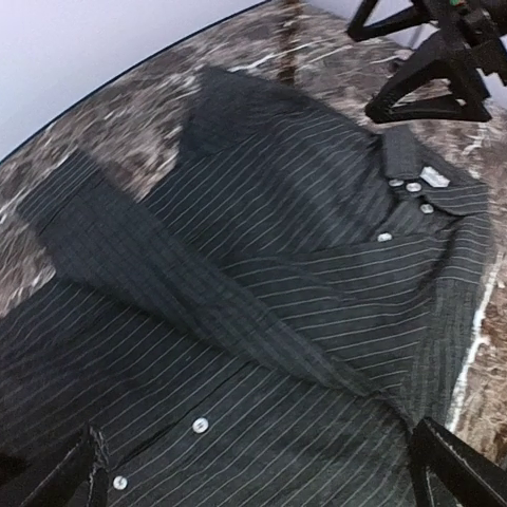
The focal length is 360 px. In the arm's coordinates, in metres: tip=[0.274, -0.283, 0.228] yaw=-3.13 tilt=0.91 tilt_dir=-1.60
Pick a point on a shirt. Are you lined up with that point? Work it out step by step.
Shirt: pixel (271, 306)
Where the gripper would land if it went straight down: (247, 437)
Offset right in the picture: about 0.022 m
Offset up in the picture: about 0.115 m
Picture right, in the arm's axes = (cos(yaw), sin(yaw)) = (cos(-3.13), sin(-3.13)) = (-1.000, -0.012)
Picture up, in the arm's axes = (-sin(yaw), cos(yaw)) = (0.012, -1.000)
Move = offset right * picture right + offset up * picture up = 0.022 * (-1.000, -0.012) + 0.115 * (0.012, -1.000) = (-0.021, -0.115) m
Goal = tip + move = (0.274, -0.283) + (-0.021, -0.115) = (0.253, -0.398) m
Length of the move = sqrt((-0.021)^2 + (-0.115)^2) = 0.117 m
Lined up (within 0.02 m)? 0.117 >= 0.02, so no
